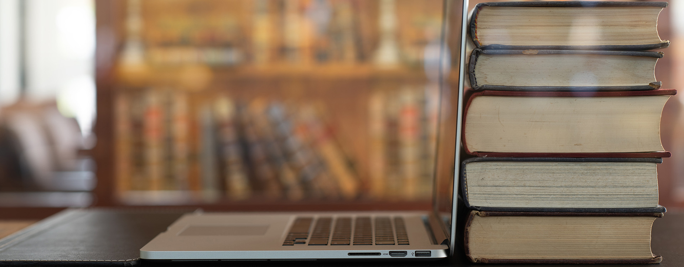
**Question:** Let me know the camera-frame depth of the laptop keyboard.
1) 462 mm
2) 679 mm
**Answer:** 1) 462 mm

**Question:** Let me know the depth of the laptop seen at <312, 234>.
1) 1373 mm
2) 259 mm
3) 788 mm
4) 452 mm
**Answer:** 4) 452 mm

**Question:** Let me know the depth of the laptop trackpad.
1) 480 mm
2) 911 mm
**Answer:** 1) 480 mm

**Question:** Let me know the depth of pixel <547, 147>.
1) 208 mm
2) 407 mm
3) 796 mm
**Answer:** 2) 407 mm

